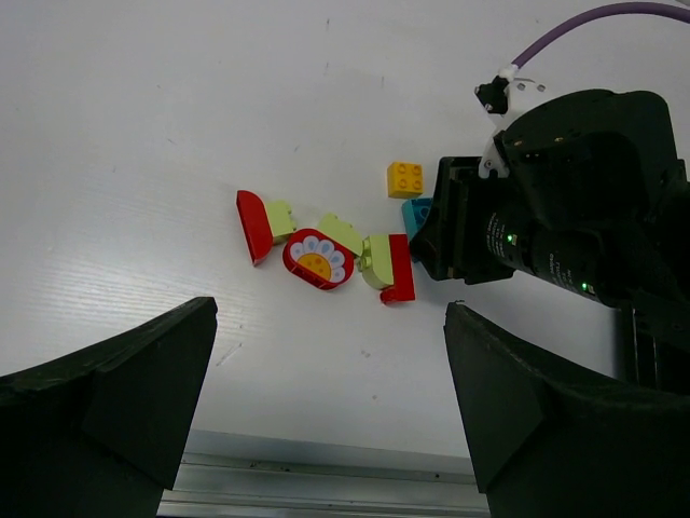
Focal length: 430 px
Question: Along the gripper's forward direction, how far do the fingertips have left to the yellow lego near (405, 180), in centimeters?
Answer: Around 25.2 cm forward.

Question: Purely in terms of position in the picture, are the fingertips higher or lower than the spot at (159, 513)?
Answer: The fingertips are higher in the picture.

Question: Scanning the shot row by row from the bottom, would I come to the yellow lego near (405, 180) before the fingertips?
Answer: No.

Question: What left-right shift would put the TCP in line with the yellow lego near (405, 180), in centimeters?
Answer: 6.5 cm to the right, more or less.

